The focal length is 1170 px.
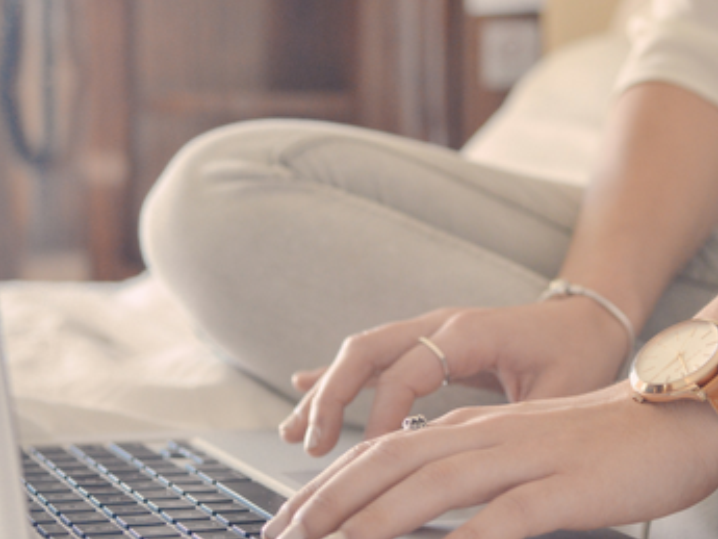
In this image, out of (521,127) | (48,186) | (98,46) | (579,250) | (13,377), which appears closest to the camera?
(579,250)

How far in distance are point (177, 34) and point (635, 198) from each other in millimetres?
1721

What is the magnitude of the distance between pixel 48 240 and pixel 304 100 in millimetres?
867

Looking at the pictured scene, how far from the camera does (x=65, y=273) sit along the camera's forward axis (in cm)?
269

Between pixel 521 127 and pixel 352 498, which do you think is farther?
pixel 521 127

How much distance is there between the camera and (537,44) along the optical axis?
231cm

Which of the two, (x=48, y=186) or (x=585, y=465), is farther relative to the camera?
(x=48, y=186)

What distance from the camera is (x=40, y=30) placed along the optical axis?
2.44m

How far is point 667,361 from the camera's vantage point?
0.51m

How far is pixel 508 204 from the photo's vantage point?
88cm

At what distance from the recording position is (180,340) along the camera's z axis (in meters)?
1.15

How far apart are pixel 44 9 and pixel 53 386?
5.41 ft

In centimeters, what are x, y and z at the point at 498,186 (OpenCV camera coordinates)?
(11, -6, 88)

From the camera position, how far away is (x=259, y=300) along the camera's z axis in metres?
0.84

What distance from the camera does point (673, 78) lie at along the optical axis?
87cm

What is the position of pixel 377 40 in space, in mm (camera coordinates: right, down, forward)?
(37, -459, 2322)

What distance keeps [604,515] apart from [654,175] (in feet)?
1.35

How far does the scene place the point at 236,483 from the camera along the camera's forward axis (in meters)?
0.58

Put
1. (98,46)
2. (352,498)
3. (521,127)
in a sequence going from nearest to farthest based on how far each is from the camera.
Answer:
(352,498)
(521,127)
(98,46)

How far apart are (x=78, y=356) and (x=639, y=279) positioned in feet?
1.65

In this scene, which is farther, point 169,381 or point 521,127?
point 521,127

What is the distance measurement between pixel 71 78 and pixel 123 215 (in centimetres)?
29

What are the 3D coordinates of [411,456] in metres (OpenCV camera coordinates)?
(0.02, 0.07, 0.45)
